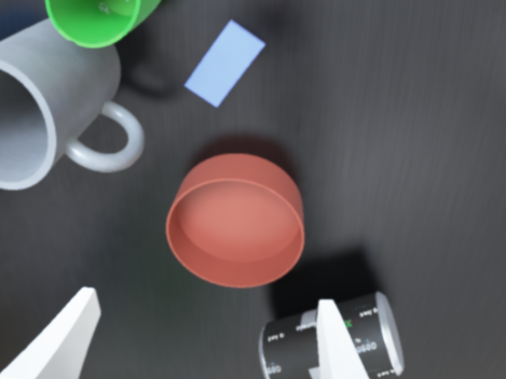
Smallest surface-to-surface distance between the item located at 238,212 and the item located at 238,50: 38 mm
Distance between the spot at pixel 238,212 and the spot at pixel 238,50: 122 mm
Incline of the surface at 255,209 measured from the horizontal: 0°
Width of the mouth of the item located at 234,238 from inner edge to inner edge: 94 mm
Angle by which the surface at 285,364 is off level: 45°
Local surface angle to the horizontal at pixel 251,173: 89°
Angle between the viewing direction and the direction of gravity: 33°
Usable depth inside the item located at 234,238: 27 mm
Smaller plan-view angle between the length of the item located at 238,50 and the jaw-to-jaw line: 55°
